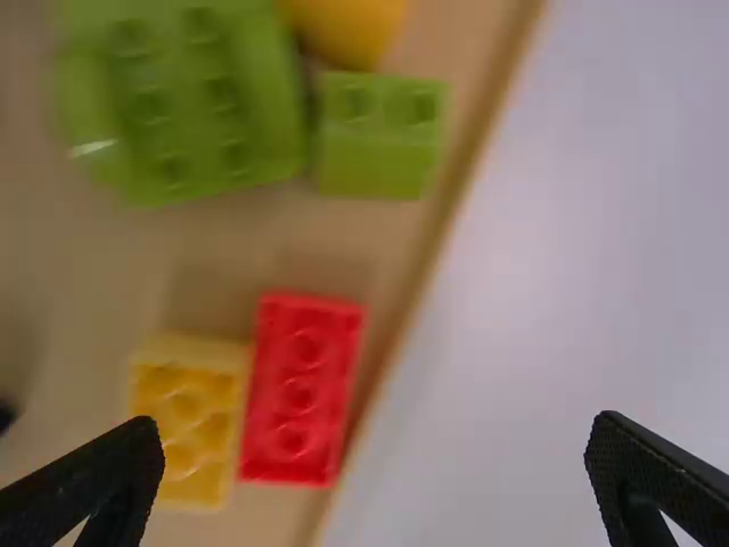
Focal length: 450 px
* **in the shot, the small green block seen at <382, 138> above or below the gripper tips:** above
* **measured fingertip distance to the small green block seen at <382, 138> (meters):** 0.076
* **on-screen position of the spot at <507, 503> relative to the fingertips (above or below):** below
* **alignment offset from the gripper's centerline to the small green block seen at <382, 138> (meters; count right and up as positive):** [0.002, 0.054]
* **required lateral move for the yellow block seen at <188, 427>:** left
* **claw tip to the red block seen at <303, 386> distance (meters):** 0.059
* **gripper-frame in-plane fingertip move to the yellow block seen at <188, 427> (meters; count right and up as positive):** [-0.057, -0.027]
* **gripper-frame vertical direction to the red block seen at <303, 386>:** down
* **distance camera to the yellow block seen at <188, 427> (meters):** 0.134
